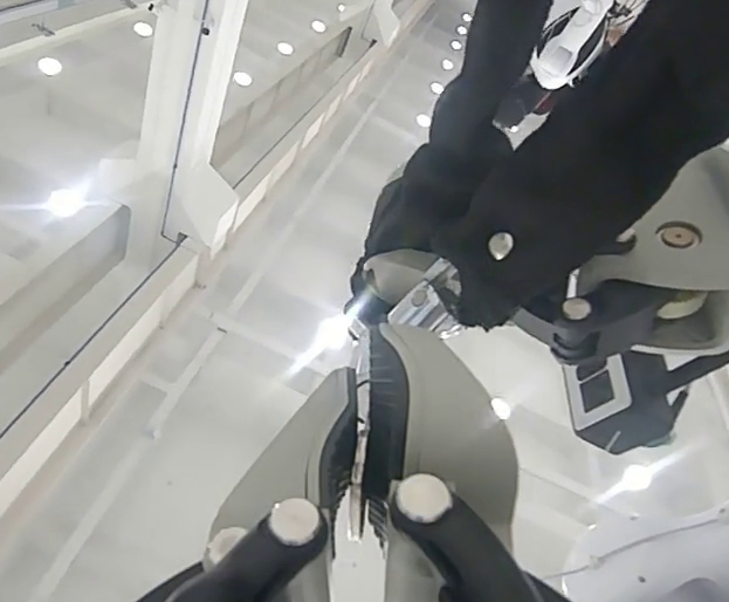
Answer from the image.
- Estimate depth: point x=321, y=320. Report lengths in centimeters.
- around 498.2 centimeters
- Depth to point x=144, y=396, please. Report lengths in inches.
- around 171.4 inches
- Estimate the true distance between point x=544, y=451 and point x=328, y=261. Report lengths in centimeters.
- around 252.8 centimeters
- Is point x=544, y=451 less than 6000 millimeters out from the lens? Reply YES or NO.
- YES
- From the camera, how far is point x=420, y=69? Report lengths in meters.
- around 7.051 meters
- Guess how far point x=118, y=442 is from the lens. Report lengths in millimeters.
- around 4061 millimeters
